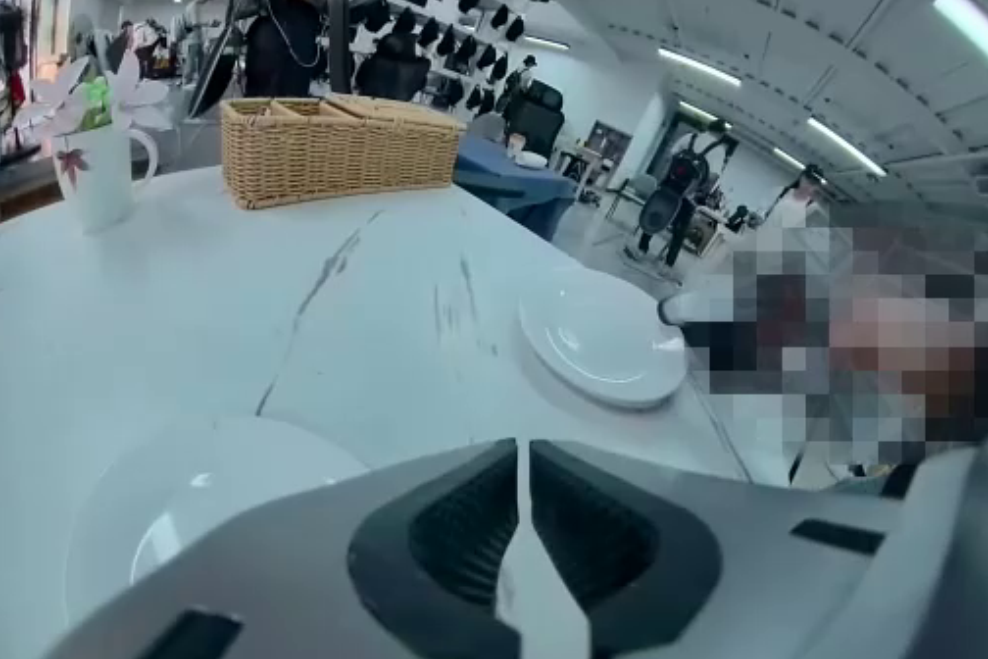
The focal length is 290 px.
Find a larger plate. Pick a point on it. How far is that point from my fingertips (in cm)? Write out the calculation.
Where the fingertips would meet: pixel (538, 427), depth ~ 11.0 cm
Larger plate: pixel (606, 344), depth ~ 26.0 cm
Ahead = object depth - fingertip depth = 26.0 - 11.0 = 15.0 cm
Right of the fingertips ~ 7.2 cm
Down from the fingertips ~ -0.5 cm
Distance = sqrt(ahead**2 + right**2 + down**2) = sqrt(15.0**2 + 7.2**2 + (-0.5)**2) = 16.6 cm
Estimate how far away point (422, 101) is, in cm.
273.6
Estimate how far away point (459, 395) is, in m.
0.171
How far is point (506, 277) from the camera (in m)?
0.297
